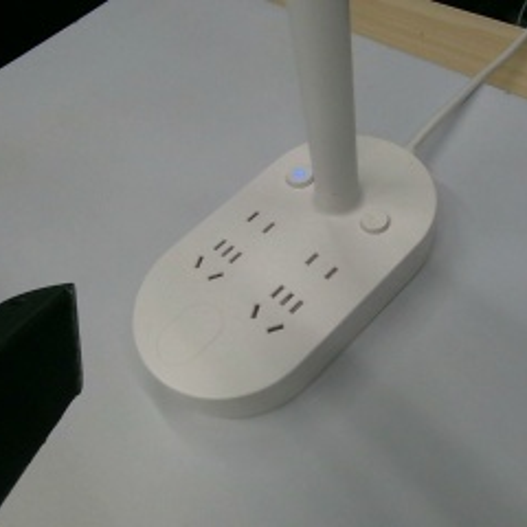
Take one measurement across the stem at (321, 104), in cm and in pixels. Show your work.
Physical span ≈ 2.1 cm
Edges: (301, 108), (354, 100)
Span in pixels = √((354 − 301)² + (108 − 100)²) = 54 px
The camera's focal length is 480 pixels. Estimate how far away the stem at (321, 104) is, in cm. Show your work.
Depth = focal length × physical span / span in pixels = 480 × 2.1 / 54 = 18.7 cm
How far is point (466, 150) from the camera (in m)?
0.293
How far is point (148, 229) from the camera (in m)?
0.312
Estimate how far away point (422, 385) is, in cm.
22.1
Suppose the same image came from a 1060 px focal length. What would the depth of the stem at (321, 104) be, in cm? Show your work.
Depth = focal length × physical span / span in pixels = 1060 × 2.1 / 54 = 41.2 cm
